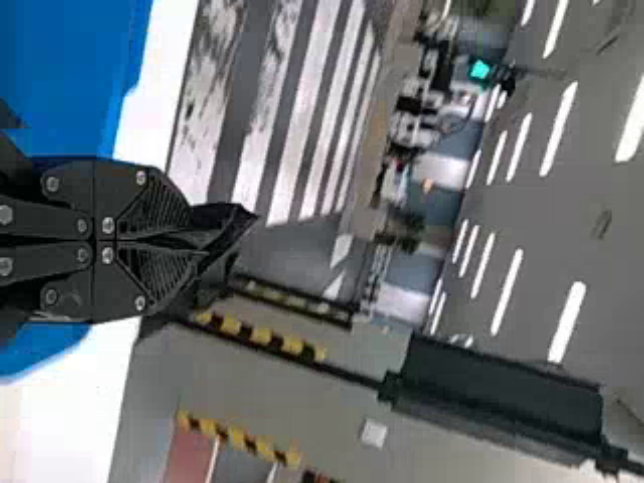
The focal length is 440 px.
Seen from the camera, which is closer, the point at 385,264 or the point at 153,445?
the point at 153,445

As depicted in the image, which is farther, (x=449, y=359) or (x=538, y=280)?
(x=538, y=280)

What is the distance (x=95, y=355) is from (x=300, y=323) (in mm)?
2285

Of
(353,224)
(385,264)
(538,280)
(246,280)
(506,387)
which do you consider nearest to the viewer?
(506,387)

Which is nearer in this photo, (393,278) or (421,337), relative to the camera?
(421,337)

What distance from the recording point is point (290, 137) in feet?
10.842

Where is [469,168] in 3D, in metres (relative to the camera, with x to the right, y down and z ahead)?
(4.480, -2.227, 13.069)

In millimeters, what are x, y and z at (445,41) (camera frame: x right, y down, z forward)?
(2294, -3715, 7967)

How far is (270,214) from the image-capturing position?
3.326 metres

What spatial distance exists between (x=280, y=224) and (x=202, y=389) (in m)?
1.543

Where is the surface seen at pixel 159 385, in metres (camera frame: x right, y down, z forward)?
(-0.856, 0.763, 2.316)

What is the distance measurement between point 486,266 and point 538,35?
16.647 ft

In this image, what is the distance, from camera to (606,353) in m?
3.147

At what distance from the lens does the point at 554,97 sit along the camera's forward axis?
658.0cm

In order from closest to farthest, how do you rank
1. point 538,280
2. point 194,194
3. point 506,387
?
point 506,387, point 194,194, point 538,280

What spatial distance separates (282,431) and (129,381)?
0.911m

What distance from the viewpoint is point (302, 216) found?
14.065 feet

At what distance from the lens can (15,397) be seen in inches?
15.60

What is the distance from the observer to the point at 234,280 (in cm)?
279.2

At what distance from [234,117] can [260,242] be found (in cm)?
118.5

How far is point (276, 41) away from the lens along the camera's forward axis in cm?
253.5

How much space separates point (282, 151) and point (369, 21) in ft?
8.182

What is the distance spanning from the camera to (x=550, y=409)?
60.06 inches
